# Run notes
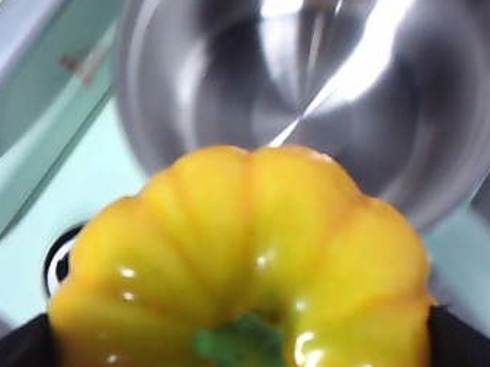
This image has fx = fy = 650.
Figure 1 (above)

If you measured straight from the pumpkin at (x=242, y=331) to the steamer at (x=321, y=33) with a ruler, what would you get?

Around 244 mm

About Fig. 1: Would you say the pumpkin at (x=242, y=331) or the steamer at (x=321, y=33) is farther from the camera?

The steamer

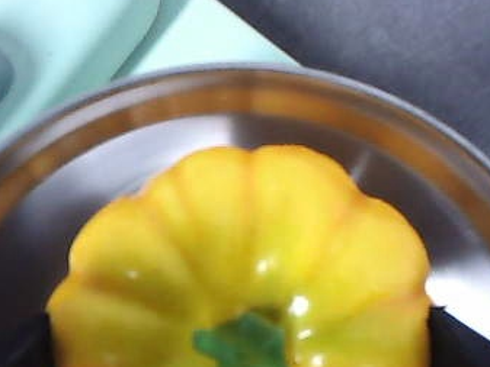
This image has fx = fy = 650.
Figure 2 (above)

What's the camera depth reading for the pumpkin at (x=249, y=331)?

Around 103 mm

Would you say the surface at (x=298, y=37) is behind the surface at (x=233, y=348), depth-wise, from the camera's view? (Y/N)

Y

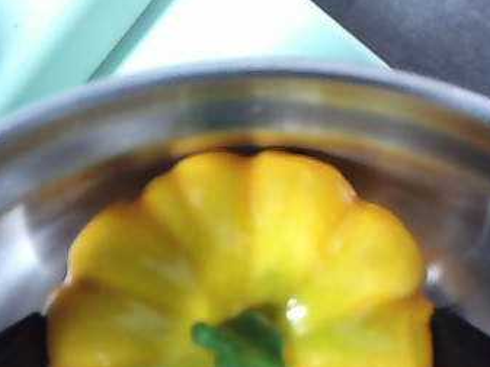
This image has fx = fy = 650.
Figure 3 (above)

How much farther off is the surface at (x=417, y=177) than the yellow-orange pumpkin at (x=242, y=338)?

Around 28 mm

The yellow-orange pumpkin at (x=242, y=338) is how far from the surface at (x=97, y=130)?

Around 45 mm

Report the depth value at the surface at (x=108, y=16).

Around 154 mm

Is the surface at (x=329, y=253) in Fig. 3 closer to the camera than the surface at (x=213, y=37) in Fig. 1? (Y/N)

Y

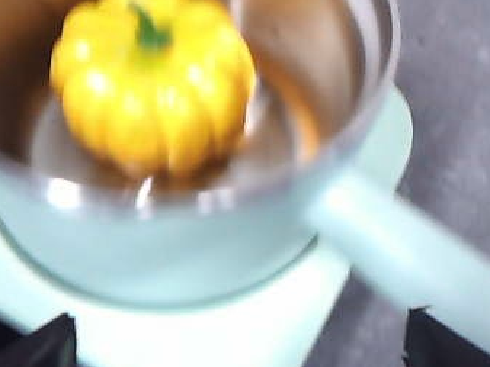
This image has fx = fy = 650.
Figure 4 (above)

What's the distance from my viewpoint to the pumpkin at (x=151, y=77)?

Around 245 mm

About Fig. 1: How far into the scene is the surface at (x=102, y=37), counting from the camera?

Around 315 mm

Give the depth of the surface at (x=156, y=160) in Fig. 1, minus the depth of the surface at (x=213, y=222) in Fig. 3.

148 mm

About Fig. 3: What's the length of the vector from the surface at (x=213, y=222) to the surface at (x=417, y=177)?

Around 46 mm

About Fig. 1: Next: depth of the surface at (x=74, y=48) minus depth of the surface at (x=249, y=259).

Around 201 mm

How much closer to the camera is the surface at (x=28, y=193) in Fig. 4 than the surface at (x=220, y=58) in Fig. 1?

141 mm

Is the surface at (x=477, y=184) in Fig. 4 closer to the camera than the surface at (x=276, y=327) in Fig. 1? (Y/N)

N

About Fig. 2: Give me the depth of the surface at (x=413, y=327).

Around 108 mm

